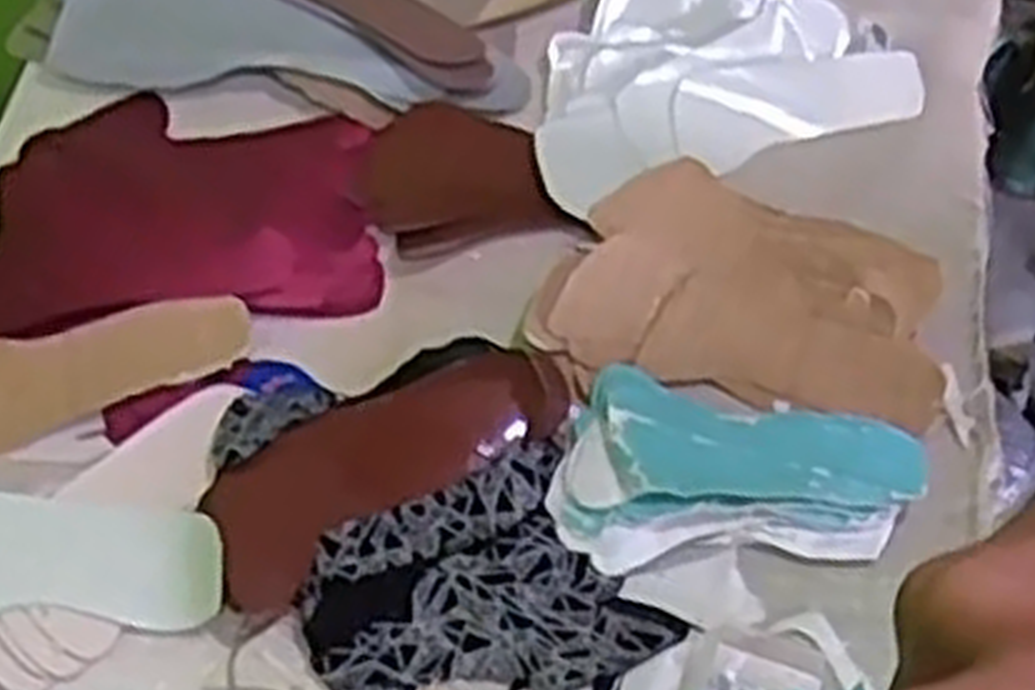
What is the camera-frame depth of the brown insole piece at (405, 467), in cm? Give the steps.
Opposite edges: (223, 595), (557, 367)
Actual size parallel to the image plane ≈ 20.8 cm
Size in pixels = √((557 - 223)² + (595 - 367)²) = 404 px
Focal length ≈ 1500 px
Depth = focal length × actual size / size in pixels = 1500 × 20.8 / 404 = 77.2 cm
